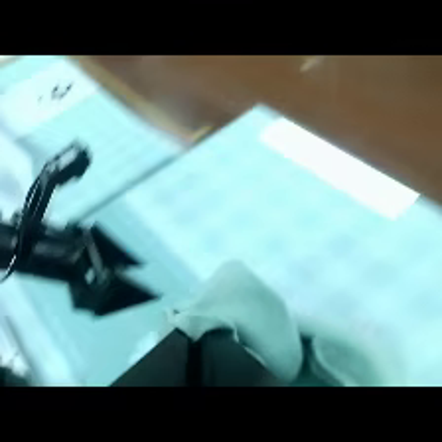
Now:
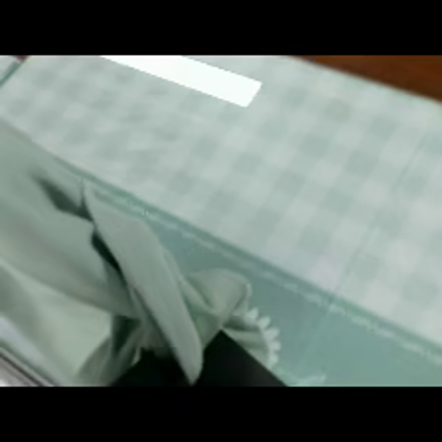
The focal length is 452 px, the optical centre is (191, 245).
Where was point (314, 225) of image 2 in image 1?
out of view
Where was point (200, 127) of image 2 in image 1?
[344, 277]
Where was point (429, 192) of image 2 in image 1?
out of view
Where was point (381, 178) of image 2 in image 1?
out of view
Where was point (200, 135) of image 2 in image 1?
[341, 287]
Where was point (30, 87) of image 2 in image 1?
[184, 175]
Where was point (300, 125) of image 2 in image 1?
out of view
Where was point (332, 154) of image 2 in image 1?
out of view
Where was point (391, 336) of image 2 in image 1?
out of view
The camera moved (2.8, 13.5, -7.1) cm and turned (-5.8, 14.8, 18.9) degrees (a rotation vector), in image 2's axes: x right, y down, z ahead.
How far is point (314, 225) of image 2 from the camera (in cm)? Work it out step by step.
In image 1: out of view, so can't triangulate
Estimated depth ~ 67.4 cm
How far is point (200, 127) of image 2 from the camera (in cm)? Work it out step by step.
In image 1: (344, 277)
Lens distortion: small
Corrected for the turn = (344, 277) rotated by (5.8, -14.8, -18.9) degrees = (219, 201)
Shift in y = 201 - 127 = 74 px
Pixels from centre = 201 - 245 = -44 px
Depth = (focal length * move down - pixels from centre * move ahead) / shift = (452 * 13.5 - (-44) * (-7.1)) / 74 = (6102 - 312.4) / 74 = 5789.6 / 74 = 78.2 cm
